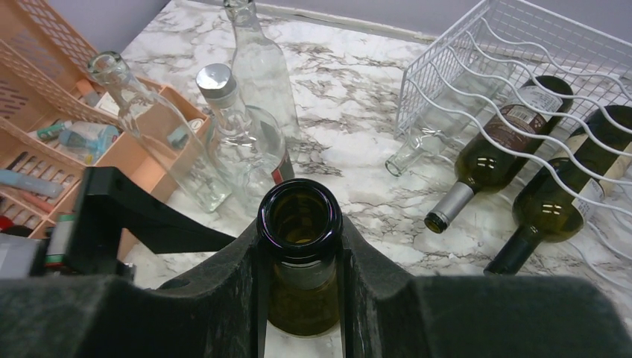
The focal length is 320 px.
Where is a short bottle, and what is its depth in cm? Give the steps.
Location: (247, 145)
Endpoints: (208, 154), (270, 114)
Apparent size = √((270 - 208)² + (154 - 114)²) = 74 px
Actual size ≈ 8.4 cm
Distance from the camera = focal length · actual size / apparent size = 320 · 8.4 / 74 = 36.3 cm
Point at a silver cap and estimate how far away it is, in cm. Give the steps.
Location: (216, 82)
Endpoints: (199, 88), (231, 74)
Apparent size = √((231 - 199)² + (88 - 74)²) = 35 px
Actual size ≈ 3.2 cm
Distance from the camera = focal length · actual size / apparent size = 320 · 3.2 / 35 = 29.3 cm
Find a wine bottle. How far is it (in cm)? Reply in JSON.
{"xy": [488, 167], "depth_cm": 40.9}
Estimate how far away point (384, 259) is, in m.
0.093
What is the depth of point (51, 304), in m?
0.033
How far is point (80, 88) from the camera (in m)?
0.610
